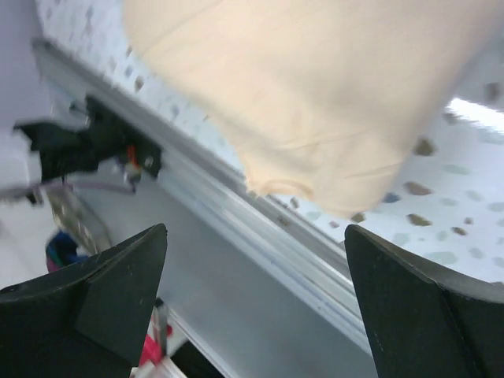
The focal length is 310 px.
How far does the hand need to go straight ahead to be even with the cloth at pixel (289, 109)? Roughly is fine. 11 centimetres
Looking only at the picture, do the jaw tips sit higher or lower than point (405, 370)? higher
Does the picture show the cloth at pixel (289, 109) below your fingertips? no
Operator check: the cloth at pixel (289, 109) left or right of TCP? right
